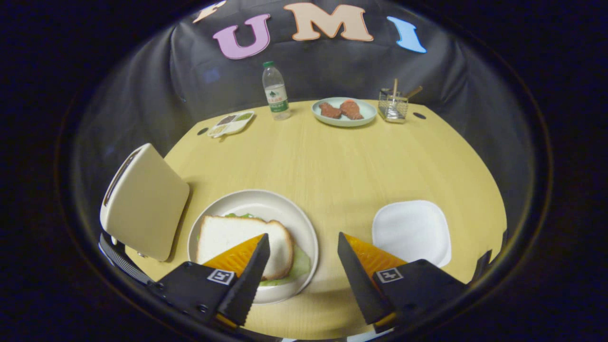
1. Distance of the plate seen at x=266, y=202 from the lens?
about 25.0 centimeters
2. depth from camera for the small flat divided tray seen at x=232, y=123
about 49.6 centimeters
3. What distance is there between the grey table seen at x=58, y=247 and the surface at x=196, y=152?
not in this picture
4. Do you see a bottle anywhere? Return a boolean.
true
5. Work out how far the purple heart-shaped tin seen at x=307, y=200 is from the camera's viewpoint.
not in the image
